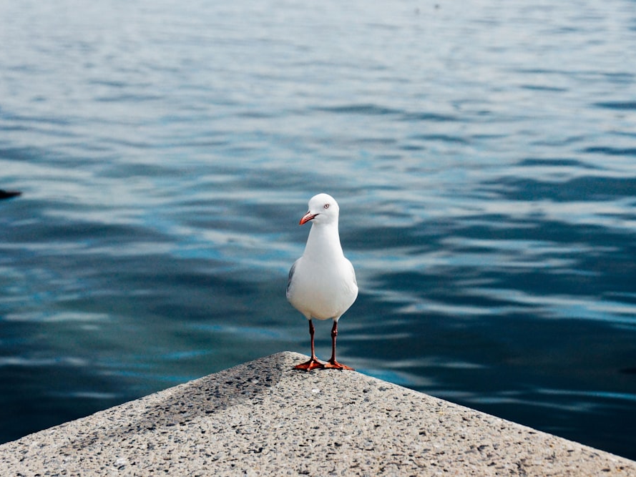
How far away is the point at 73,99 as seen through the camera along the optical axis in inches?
775

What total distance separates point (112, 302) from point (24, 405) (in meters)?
1.85

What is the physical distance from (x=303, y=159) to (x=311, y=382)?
882cm

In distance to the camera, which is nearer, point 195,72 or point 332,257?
point 332,257

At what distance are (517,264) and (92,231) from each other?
17.0 feet

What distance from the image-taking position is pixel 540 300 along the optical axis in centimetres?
822

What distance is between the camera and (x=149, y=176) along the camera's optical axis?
42.3 feet

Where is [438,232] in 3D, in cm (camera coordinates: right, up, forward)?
(148, 8, 1029)

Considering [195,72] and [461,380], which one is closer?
[461,380]

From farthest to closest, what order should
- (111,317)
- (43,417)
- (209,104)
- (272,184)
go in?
(209,104) > (272,184) > (111,317) > (43,417)

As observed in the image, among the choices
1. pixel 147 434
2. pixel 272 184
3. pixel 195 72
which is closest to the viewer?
pixel 147 434

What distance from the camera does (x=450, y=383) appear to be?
689 cm

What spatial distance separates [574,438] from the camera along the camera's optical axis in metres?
6.10

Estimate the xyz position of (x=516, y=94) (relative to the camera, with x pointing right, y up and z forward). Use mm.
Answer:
(4613, 3364, 19504)

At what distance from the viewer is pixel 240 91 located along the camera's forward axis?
20.2m

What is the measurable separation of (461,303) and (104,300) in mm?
3548

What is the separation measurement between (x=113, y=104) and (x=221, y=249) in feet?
33.3

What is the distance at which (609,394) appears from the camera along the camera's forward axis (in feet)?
21.9

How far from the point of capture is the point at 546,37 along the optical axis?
3010cm

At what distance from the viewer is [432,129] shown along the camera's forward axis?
52.4ft

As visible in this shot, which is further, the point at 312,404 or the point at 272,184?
the point at 272,184

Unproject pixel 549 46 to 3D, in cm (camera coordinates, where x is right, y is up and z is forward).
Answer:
(763, 633, 2766)

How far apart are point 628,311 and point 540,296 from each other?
839mm
